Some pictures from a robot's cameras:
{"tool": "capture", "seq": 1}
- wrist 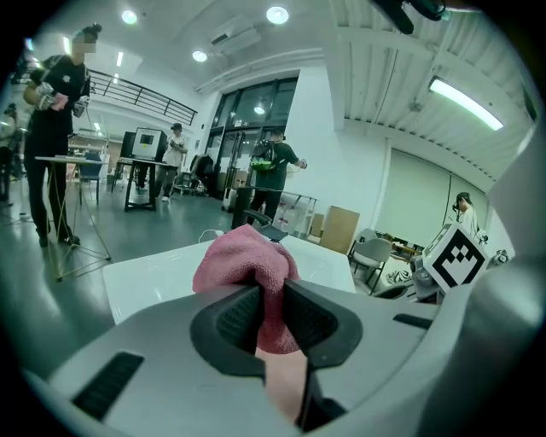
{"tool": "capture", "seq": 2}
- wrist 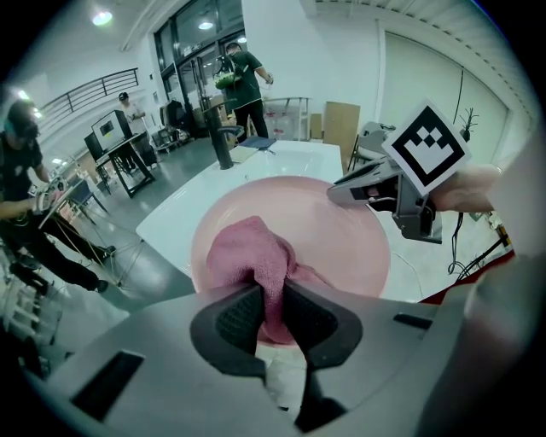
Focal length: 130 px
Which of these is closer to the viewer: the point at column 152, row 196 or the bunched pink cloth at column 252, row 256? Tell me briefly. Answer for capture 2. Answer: The bunched pink cloth at column 252, row 256 is closer to the camera.
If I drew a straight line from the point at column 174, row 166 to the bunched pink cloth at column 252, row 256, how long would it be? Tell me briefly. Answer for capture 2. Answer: ~2.83 m
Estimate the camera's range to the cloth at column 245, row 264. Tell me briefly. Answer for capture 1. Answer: It's 0.09 m away.
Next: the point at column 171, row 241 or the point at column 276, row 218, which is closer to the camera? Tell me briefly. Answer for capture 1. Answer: Looks like the point at column 171, row 241.
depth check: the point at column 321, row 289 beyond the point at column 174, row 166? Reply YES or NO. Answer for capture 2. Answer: NO
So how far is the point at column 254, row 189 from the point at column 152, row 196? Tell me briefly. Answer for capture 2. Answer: They're about 2.00 m apart.
